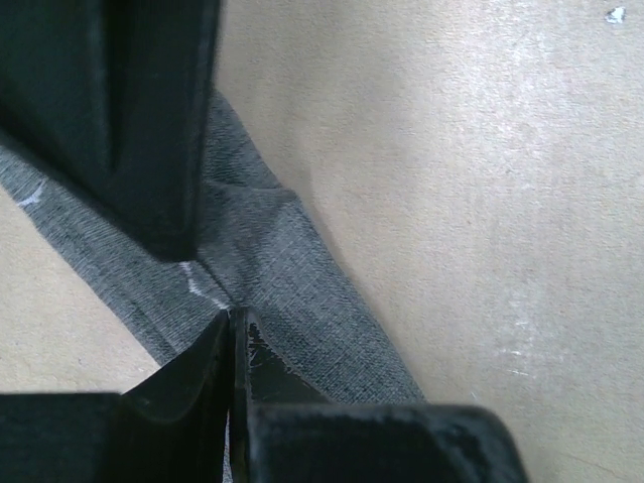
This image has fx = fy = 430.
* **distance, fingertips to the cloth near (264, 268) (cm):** 2.0
